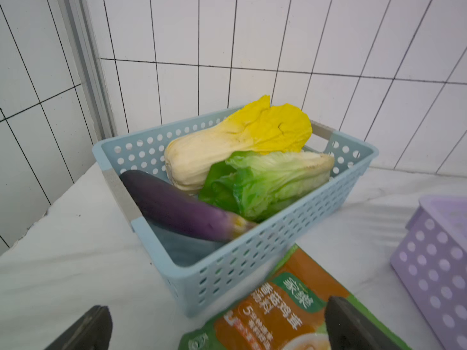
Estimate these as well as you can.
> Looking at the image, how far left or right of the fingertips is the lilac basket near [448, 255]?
Right: 19.8 cm
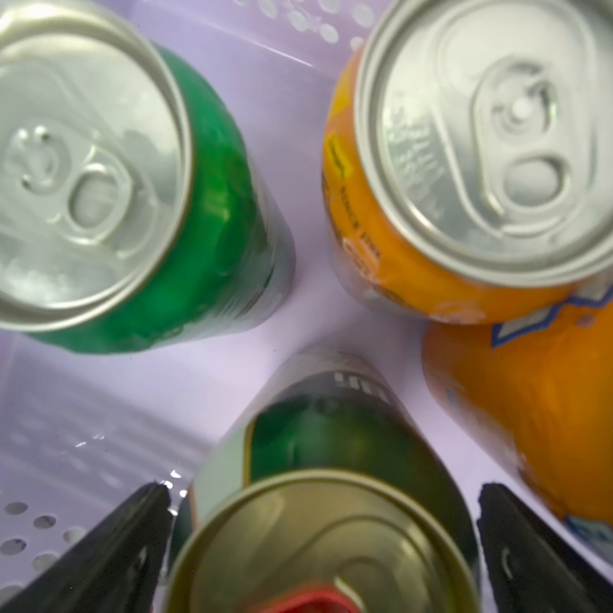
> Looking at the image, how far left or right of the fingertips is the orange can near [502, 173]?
Right: 3.0 cm
